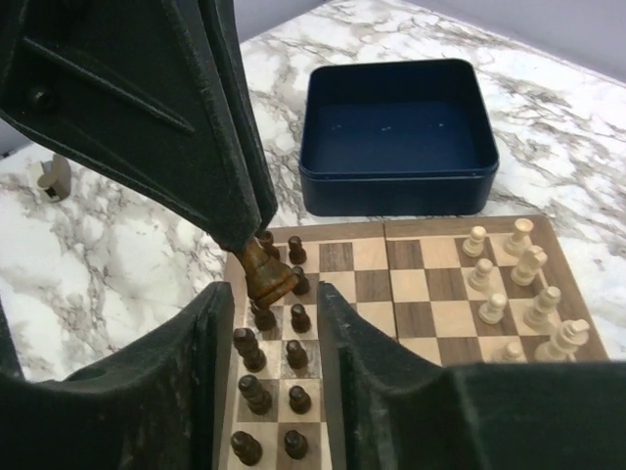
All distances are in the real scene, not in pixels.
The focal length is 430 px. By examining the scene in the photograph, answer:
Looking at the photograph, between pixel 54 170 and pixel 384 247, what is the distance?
0.39 m

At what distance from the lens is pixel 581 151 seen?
464mm

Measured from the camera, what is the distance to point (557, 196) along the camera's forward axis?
1.411 ft

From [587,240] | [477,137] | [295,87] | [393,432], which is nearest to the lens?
[393,432]

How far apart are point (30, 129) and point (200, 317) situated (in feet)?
0.24

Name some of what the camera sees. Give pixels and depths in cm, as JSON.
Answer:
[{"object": "rows", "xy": [298, 399], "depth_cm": 28.4}]

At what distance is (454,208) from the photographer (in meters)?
0.42

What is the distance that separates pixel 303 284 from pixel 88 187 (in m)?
0.32

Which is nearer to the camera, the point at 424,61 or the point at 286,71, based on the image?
the point at 424,61

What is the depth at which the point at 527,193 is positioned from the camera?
43.5 centimetres

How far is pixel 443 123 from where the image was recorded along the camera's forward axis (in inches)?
19.96

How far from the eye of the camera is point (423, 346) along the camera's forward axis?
0.32 meters

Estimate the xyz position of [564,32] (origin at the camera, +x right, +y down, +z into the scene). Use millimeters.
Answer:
(325, -262, 565)

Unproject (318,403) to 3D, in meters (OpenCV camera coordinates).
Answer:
(0.003, 0.120, 0.301)

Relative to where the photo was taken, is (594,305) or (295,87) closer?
(594,305)

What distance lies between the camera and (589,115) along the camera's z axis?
49.9 cm

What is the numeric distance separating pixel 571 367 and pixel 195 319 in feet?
0.28

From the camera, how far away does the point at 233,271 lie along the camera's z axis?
0.38 metres
